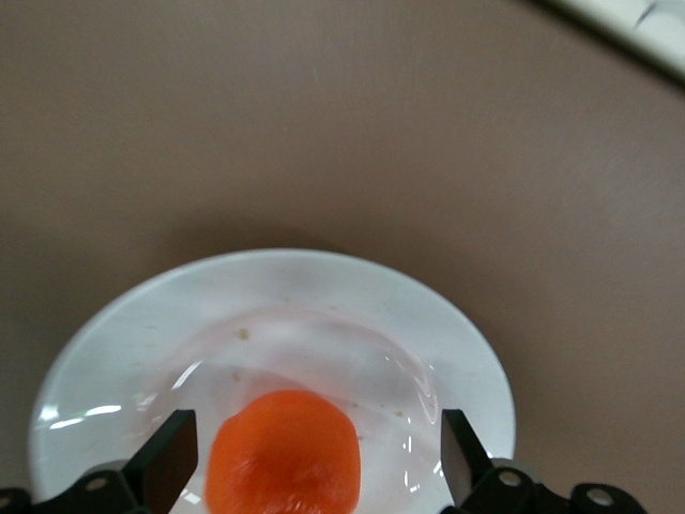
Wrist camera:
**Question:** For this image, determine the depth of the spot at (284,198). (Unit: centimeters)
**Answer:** 19.6

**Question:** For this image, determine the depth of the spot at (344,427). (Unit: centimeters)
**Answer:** 20.5

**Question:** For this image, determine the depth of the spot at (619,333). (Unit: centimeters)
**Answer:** 24.3

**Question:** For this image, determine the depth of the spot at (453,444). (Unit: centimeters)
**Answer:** 13.1

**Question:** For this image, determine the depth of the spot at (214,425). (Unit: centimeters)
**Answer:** 21.7

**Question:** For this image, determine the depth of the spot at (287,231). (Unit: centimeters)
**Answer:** 20.2

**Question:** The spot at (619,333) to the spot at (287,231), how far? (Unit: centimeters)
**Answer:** 20.3

